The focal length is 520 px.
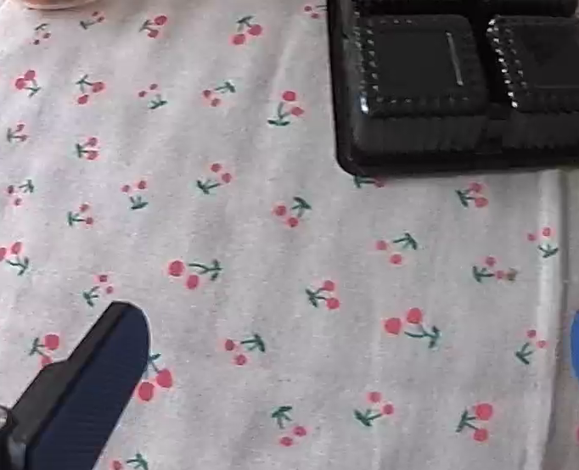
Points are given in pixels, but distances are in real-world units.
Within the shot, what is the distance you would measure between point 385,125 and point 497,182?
0.055m

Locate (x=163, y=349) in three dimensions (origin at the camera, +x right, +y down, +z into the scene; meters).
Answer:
(-0.045, 0.041, 0.179)

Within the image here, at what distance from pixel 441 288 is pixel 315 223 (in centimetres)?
5.1

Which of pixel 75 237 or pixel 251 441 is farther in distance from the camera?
pixel 75 237

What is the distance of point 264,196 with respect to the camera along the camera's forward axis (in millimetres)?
195

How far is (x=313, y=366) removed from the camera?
0.570ft

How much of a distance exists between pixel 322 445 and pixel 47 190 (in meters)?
0.145

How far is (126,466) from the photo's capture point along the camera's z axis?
0.544 feet

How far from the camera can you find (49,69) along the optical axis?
0.222m

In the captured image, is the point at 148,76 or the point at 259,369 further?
the point at 148,76

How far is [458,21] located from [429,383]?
0.132 m

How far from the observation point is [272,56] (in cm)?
21.5

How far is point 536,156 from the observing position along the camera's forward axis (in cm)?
18.8

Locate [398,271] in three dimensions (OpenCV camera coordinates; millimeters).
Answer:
(38, 13, 182)

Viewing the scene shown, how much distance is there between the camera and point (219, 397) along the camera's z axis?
0.565 feet

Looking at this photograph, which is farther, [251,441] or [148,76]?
[148,76]

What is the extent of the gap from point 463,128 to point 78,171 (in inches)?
5.98

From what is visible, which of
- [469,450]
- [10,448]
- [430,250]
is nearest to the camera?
[10,448]

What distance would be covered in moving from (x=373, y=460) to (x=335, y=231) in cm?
8.3

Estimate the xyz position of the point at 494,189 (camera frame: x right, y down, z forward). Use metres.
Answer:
(0.078, -0.016, 0.189)

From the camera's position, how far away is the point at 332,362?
17.4 centimetres

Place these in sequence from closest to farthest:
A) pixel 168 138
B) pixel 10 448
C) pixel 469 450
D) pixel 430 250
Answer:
pixel 10 448
pixel 469 450
pixel 430 250
pixel 168 138

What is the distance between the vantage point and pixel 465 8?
183 millimetres
